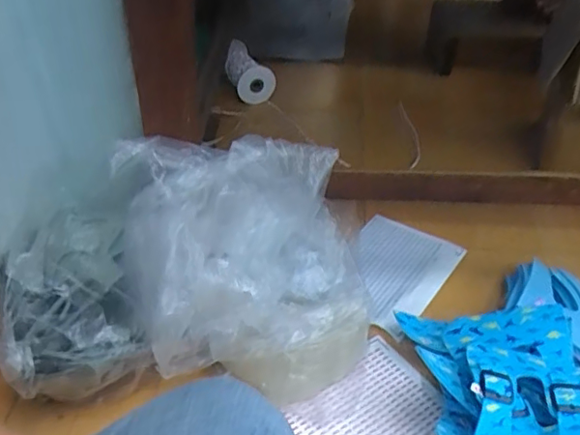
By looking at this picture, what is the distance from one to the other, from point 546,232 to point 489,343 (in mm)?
323

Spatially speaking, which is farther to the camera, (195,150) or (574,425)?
(195,150)

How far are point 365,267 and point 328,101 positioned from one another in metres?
0.628

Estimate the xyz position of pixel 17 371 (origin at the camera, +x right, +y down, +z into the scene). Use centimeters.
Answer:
(-26.6, 15.1, 53.7)

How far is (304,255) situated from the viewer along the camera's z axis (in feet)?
2.104

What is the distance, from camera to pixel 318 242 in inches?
25.43

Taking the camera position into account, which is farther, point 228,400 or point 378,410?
point 378,410

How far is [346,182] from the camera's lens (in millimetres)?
649

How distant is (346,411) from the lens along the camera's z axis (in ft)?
2.058

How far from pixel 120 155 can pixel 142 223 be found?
0.076m

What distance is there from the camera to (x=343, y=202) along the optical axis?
691mm

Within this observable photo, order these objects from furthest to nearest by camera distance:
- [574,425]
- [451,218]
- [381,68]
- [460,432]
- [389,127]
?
[381,68] > [389,127] > [451,218] > [460,432] > [574,425]

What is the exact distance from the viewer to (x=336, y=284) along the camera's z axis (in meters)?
0.642

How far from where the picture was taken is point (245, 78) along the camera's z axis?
114.4 cm

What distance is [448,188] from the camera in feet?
2.190

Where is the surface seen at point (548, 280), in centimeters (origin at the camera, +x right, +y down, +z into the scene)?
(31.8, 7.8, 71.5)

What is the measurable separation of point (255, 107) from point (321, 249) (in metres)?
0.632

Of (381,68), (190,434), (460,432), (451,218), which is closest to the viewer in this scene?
(190,434)

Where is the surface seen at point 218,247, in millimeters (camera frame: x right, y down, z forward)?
(-78, 33, 611)

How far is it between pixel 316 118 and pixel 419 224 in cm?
51.2

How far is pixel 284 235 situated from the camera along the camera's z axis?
611 mm

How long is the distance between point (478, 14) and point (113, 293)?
1.040 meters

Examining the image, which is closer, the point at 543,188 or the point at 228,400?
the point at 228,400
